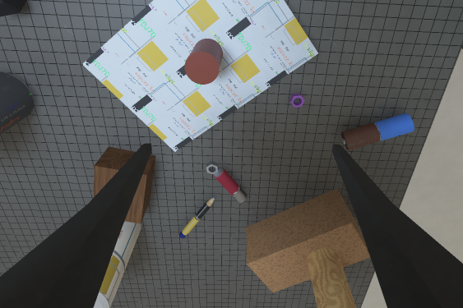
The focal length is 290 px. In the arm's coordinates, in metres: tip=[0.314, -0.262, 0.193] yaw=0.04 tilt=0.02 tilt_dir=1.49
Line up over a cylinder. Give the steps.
Cylinder: at (204, 62)
Going straight down, the gripper lands at: (242, 62)
Error right in the picture ≈ -0.030 m
Error up in the picture ≈ 0.014 m
Picture right, in the arm's axes = (cos(yaw), sin(yaw)) = (cos(0.04), sin(0.04)) = (0.999, 0.040)
Picture up, in the arm's axes = (-sin(yaw), cos(yaw)) = (-0.040, 0.999)
Move = error right * picture right + error up * picture up = -0.030 * (0.999, 0.040) + 0.014 * (-0.040, 0.999) = (-0.031, 0.013) m
Target = tip + move = (0.314, -0.262) + (-0.031, 0.013) = (0.283, -0.249) m
Distance to move = sqrt((-0.031)^2 + 0.013^2) = 0.034 m
Already lined up (within 0.02 m)? 0.034 >= 0.02, so no
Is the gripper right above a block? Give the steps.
Block: at (112, 167)
Going straight down, the gripper lands at: (242, 62)
Error right in the picture ≈ -0.135 m
Error up in the picture ≈ -0.107 m
Picture right, in the arm's axes = (cos(yaw), sin(yaw)) = (cos(0.04), sin(0.04)) = (0.999, 0.040)
Picture up, in the arm's axes = (-sin(yaw), cos(yaw)) = (-0.040, 0.999)
Move = error right * picture right + error up * picture up = -0.135 * (0.999, 0.040) + (-0.107) * (-0.040, 0.999) = (-0.131, -0.112) m
Target = tip + move = (0.314, -0.262) + (-0.131, -0.112) = (0.183, -0.374) m
Distance to move = sqrt((-0.131)^2 + (-0.112)^2) = 0.172 m
Lined up (within 0.02 m)? 0.172 >= 0.02, so no
